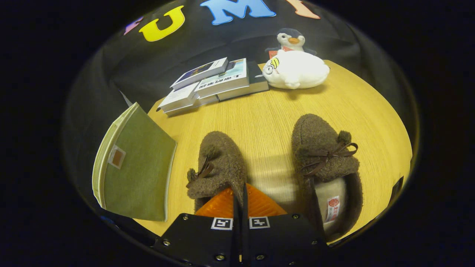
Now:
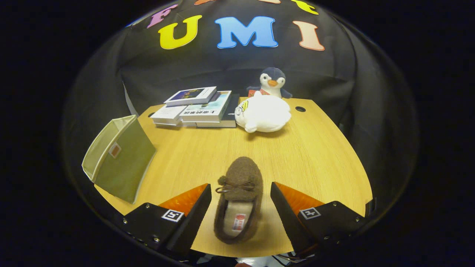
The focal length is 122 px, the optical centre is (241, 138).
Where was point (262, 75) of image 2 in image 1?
[280, 34]
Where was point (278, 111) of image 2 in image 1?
[312, 63]
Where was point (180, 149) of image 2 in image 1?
[208, 130]
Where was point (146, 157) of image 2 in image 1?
[165, 154]
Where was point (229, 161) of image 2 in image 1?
[281, 128]
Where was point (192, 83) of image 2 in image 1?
[197, 64]
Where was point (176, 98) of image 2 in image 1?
[183, 78]
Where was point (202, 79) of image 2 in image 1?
[206, 57]
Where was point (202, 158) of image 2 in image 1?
[242, 132]
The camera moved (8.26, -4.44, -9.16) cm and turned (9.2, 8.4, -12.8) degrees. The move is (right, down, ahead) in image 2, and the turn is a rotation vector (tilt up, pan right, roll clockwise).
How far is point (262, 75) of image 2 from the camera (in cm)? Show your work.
In image 1: (280, 34)
Lens distortion: too large to triangulate
Depth ≈ 41.5 cm
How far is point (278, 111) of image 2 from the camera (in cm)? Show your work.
In image 1: (312, 63)
Lens distortion: too large to triangulate
Depth ≈ 36.7 cm
